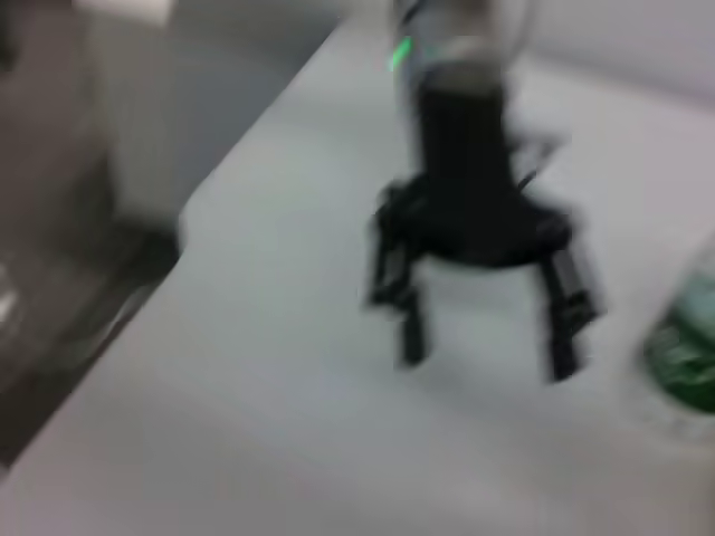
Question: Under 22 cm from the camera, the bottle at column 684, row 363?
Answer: no

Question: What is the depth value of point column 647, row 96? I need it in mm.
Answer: It's about 736 mm away.

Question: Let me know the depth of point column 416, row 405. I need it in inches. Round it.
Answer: Point column 416, row 405 sits about 15 in away.

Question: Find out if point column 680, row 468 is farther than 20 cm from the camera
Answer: yes

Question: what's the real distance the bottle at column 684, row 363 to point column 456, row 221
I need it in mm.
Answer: Roughly 144 mm.

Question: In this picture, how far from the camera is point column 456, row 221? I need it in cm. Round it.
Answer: 33 cm, roughly.

